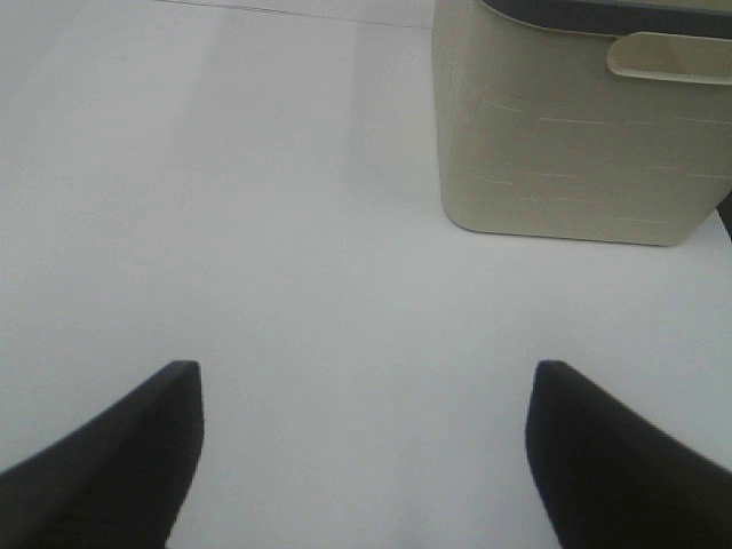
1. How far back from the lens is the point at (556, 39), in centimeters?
approx. 28.6 centimetres
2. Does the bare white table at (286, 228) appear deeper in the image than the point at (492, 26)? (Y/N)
Y
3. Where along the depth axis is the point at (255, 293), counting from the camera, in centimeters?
approx. 37.1 centimetres
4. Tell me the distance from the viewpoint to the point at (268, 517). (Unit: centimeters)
approx. 28.2 centimetres
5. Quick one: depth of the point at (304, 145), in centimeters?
approx. 47.6 centimetres
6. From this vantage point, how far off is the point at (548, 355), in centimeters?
approx. 35.5 centimetres
